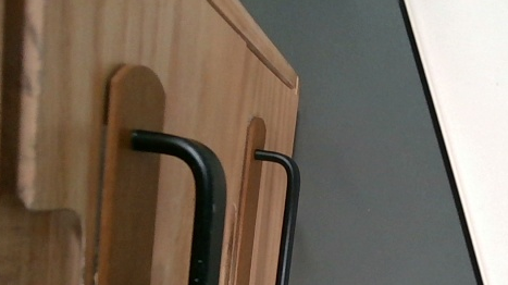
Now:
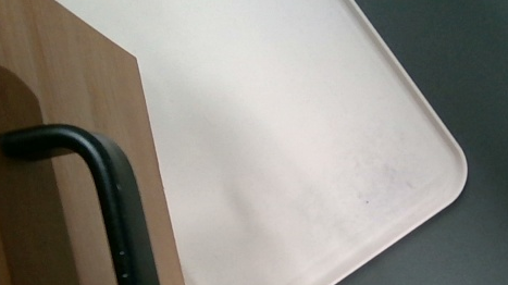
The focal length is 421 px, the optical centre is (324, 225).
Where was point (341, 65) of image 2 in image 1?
out of view
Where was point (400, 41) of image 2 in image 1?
out of view
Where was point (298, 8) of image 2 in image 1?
out of view
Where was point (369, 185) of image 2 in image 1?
out of view
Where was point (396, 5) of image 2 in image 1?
out of view
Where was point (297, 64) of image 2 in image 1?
out of view
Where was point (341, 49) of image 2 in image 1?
out of view
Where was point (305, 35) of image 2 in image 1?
out of view
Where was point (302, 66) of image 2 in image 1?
out of view
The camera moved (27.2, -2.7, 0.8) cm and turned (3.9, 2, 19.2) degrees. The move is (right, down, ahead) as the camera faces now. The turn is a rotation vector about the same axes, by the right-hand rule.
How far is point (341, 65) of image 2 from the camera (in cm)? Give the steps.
Same point in image 1: out of view, so can't triangulate
Depth by eye: about 36.4 cm
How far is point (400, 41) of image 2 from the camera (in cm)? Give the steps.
Same point in image 1: out of view, so can't triangulate
Depth by eye: about 35.8 cm
